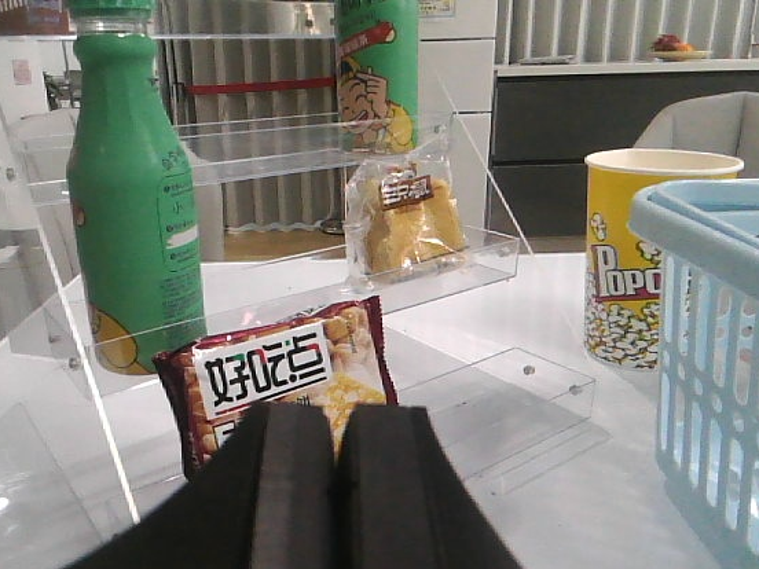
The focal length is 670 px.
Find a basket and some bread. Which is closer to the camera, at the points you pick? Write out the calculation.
Basket: pixel (723, 345), depth ~ 34.2 cm
Bread: pixel (407, 212), depth ~ 49.8 cm
Depths: 34.2 < 49.8
Answer: basket
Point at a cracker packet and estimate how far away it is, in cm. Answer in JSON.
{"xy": [285, 386], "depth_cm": 37.1}
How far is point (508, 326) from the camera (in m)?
0.69
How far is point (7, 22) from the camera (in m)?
0.43
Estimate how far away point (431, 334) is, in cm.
68.2
